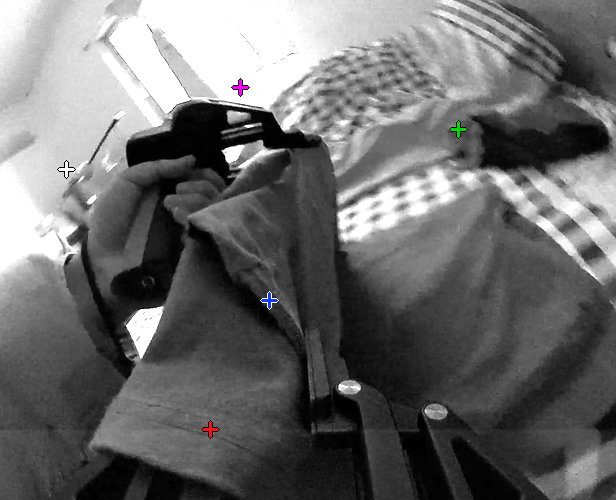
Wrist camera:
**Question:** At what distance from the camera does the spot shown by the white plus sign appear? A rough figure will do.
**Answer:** 1.59 meters

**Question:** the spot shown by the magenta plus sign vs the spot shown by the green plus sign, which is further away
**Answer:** the spot shown by the magenta plus sign

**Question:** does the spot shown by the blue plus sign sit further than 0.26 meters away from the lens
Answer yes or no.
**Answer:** no

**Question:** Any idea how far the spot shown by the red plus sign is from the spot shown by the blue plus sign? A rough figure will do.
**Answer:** 0.07 meters

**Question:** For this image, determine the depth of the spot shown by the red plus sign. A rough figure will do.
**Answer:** 0.06 meters

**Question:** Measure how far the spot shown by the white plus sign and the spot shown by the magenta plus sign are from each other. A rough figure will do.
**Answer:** 1.62 meters

